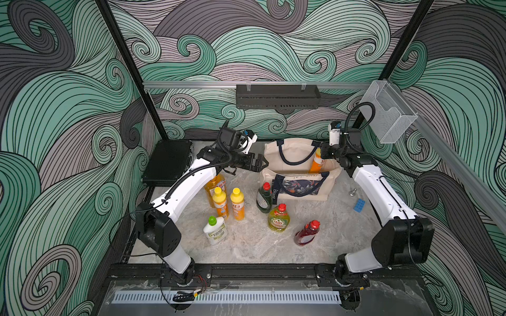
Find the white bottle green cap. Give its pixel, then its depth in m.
(215, 231), 0.747 m
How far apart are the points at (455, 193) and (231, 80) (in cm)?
98.5
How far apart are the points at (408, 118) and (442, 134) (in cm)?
12.9
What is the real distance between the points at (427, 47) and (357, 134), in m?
0.497
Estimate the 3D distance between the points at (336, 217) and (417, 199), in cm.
32.0
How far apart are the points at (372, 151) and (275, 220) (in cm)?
68.9
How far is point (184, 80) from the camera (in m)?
0.972
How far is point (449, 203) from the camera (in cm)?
65.0
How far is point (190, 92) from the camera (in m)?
1.028
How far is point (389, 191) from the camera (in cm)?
49.1
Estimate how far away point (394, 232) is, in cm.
41.6
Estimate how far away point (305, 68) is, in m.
0.927
